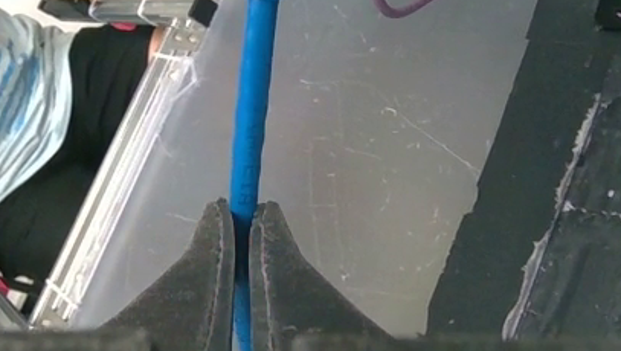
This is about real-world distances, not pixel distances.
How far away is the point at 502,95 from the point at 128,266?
399 mm

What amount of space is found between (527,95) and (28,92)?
0.781 metres

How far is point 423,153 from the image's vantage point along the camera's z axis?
1.546ft

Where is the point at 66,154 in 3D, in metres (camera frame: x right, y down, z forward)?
(-0.374, -0.031, 0.984)

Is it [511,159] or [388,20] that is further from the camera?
[388,20]

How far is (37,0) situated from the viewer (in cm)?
105.4

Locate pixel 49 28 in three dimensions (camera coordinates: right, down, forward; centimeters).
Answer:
(-43.3, -24.3, 104.8)

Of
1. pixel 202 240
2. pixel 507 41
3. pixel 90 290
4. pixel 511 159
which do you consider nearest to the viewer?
pixel 202 240

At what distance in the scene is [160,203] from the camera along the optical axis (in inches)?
25.90

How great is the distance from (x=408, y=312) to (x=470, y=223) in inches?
2.72

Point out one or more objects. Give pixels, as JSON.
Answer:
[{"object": "blue cable", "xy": [255, 90]}]

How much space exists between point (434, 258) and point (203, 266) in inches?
13.84

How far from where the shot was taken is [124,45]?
37.00 inches

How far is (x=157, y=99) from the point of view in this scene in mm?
721

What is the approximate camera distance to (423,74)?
497mm

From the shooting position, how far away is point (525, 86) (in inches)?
17.24

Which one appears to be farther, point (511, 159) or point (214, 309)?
point (511, 159)

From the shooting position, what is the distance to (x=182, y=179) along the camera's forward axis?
2.129ft
